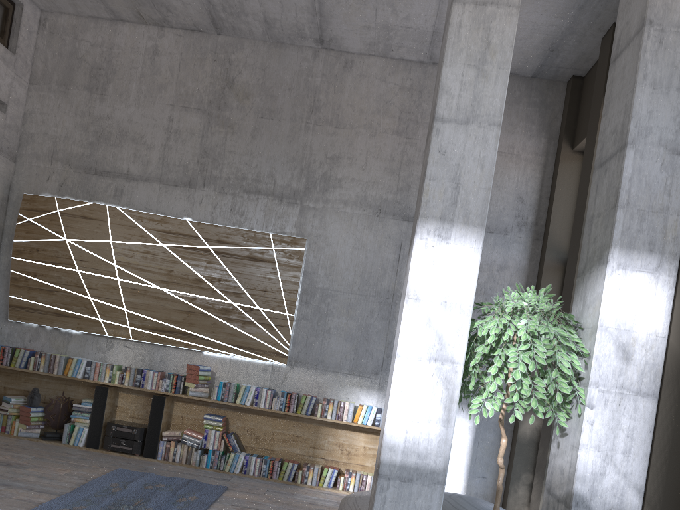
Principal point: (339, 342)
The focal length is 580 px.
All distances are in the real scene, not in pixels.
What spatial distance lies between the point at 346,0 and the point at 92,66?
329 centimetres

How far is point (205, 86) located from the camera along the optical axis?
7.03 metres

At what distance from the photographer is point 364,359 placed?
689cm

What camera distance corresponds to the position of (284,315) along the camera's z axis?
22.7 feet

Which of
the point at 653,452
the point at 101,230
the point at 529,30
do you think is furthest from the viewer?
the point at 101,230

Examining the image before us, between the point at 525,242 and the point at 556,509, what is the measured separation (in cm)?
398

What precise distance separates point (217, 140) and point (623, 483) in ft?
19.0

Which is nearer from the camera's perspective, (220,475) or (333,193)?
(220,475)

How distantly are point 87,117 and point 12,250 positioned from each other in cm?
185

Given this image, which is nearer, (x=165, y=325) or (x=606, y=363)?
(x=606, y=363)

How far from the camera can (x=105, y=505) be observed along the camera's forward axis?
485 cm

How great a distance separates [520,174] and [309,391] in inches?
141

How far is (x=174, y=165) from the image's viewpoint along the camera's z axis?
7020 mm

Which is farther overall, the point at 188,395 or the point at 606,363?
the point at 188,395

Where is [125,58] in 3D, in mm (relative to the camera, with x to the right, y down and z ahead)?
(-2602, -3450, 7074)

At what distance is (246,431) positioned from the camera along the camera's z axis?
691 cm

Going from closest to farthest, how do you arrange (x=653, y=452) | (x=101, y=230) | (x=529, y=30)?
(x=653, y=452), (x=529, y=30), (x=101, y=230)

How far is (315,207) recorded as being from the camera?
6.94 meters

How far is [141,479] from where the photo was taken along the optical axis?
5.72 m

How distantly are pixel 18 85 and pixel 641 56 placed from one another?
6.75 m

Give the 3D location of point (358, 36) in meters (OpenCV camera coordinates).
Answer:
(0.21, -3.46, 6.59)

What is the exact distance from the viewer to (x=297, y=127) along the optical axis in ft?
22.9

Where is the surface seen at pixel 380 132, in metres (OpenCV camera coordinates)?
(0.49, -2.50, 6.93)
